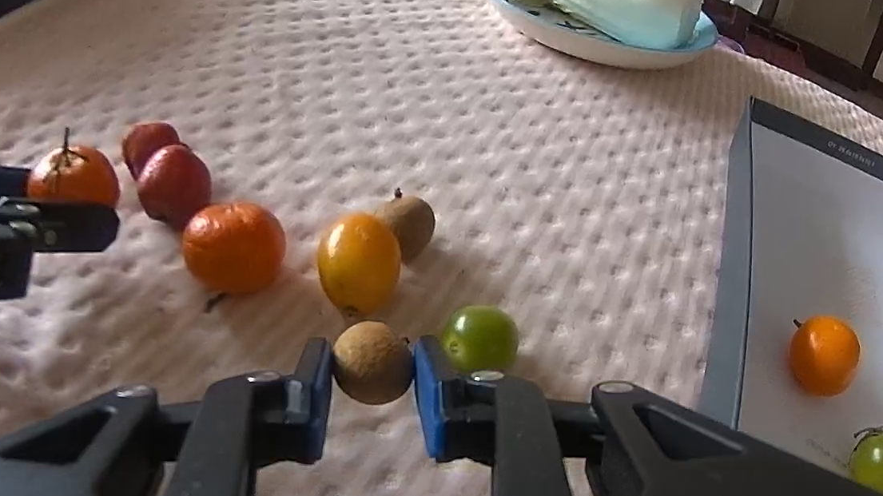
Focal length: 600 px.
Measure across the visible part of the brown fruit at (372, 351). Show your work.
Physical size ≈ 2.1 cm
Opposite edges: (372, 321), (372, 406)
Size in pixels = 406 - 321 = 85 px
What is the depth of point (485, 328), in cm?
19.8
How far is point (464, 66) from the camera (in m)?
0.390
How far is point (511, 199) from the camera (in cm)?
28.7
